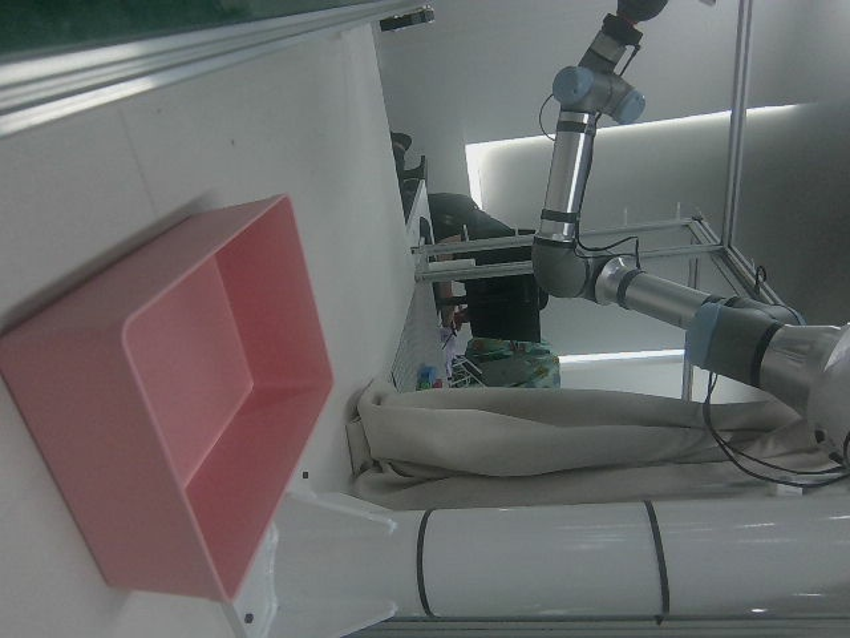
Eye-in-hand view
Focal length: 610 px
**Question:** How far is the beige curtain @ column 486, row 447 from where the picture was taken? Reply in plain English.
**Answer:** The beige curtain @ column 486, row 447 has a depth from the camera of 1060mm.

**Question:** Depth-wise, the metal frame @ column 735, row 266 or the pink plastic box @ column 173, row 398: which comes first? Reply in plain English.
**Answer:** Of the metal frame @ column 735, row 266 and the pink plastic box @ column 173, row 398, the camera is closer to the pink plastic box.

